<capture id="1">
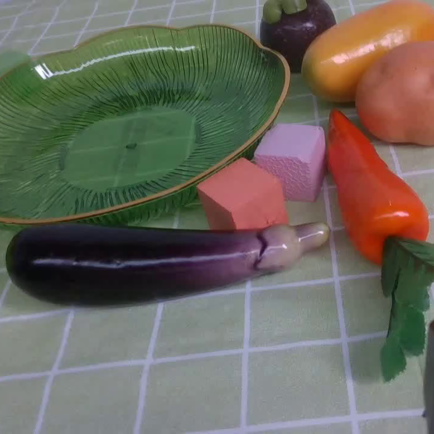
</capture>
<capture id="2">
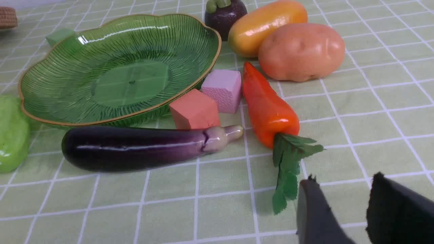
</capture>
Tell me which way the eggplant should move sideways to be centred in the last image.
right

